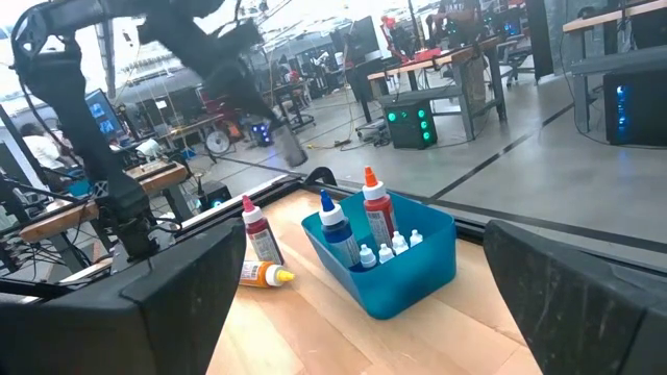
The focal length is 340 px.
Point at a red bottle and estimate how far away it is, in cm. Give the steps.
Location: (378, 206)
Opposite edges: (366, 209), (391, 202)
Size in the image = √((391 − 366)² + (209 − 202)²) = 26 px
Physical size ≈ 3.0 cm
Distance = focal length × physical size / size in the image = 340 × 3.0 / 26 = 39.2 cm
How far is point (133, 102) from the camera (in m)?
3.745
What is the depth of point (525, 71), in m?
3.807
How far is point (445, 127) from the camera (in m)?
3.633
